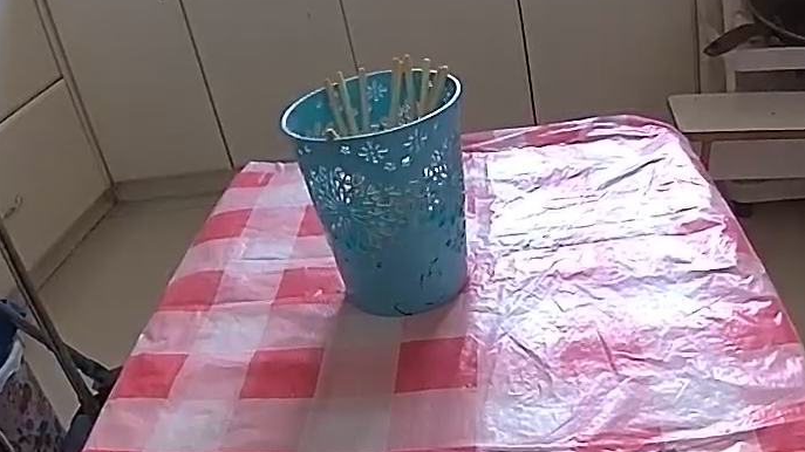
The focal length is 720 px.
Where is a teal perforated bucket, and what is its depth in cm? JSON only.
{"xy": [386, 198], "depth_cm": 49.3}
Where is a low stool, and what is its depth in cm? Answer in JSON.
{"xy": [780, 124], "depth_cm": 100.5}
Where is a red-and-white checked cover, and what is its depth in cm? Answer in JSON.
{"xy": [454, 406], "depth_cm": 46.0}
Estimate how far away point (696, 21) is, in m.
1.286
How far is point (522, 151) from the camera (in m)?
0.727
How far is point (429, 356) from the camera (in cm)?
50.8
